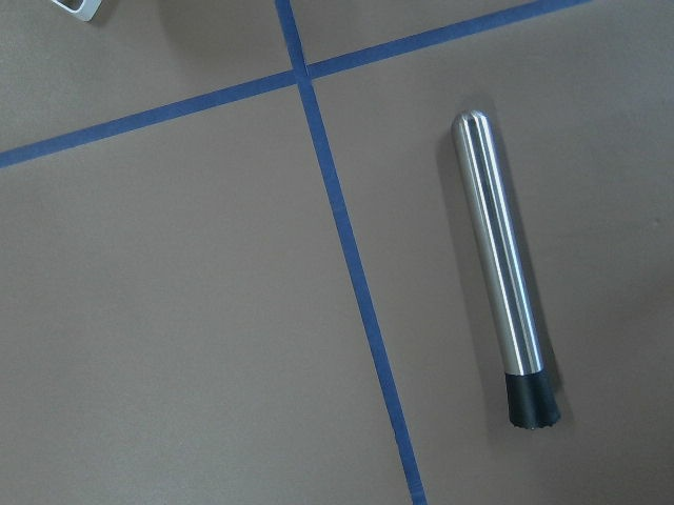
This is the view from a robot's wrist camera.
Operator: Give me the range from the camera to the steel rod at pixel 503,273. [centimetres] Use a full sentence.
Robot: In camera coordinates, the steel rod at pixel 503,273 has a depth of 32.0cm.
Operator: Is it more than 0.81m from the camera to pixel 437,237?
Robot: no
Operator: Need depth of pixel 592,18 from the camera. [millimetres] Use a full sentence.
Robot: Seen from the camera, pixel 592,18 lies at a depth of 325mm.
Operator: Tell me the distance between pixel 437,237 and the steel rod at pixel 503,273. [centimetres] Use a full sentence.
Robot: The vector from pixel 437,237 to the steel rod at pixel 503,273 has a length of 4.9cm.
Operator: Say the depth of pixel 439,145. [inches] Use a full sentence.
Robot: The depth of pixel 439,145 is 13.0in.
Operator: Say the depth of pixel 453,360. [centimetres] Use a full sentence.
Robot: From where the picture was taken, pixel 453,360 is about 33.9cm away.
